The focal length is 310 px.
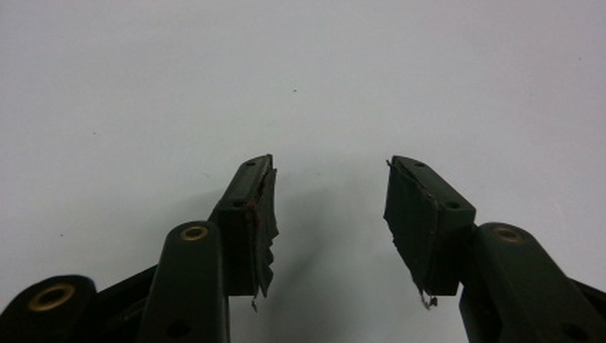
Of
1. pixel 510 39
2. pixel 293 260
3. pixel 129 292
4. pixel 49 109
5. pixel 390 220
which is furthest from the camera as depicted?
pixel 510 39

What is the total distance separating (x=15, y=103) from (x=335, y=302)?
19.2 centimetres

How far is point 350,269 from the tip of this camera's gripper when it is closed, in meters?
0.04

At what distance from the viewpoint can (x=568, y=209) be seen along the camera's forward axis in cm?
15.0

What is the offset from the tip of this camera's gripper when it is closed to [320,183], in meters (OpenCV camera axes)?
(-0.001, -0.002, 0.037)

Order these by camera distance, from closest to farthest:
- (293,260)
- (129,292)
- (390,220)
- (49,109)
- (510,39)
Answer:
1. (129,292)
2. (390,220)
3. (293,260)
4. (49,109)
5. (510,39)

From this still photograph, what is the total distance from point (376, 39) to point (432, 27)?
0.04 m

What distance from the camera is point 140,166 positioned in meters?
0.15

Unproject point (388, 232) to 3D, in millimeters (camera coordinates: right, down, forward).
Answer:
(38, 27, 140)

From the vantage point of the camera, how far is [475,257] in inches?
2.70

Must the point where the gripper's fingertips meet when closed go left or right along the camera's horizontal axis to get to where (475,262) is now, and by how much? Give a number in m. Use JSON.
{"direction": "right", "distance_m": 0.029}

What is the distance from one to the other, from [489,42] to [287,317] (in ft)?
0.70

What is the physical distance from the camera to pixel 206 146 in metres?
0.16

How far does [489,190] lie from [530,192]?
0.070ft

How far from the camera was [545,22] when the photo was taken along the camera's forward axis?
22.1 centimetres

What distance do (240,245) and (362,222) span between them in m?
0.08

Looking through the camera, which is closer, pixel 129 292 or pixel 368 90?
pixel 129 292

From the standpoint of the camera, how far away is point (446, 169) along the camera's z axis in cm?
15.8

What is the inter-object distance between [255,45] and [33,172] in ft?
0.44

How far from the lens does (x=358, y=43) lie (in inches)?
7.90

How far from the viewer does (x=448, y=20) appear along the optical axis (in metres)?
0.22

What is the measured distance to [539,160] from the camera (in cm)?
16.3

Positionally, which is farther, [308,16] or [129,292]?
[308,16]

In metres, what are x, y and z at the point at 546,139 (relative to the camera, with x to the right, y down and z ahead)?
(0.135, -0.018, 0.170)

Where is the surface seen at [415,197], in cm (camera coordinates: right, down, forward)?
(3.1, 0.7, 8.5)

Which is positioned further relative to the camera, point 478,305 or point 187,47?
point 187,47

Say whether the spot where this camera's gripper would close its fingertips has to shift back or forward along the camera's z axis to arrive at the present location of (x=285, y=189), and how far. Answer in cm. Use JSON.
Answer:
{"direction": "forward", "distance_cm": 3.4}
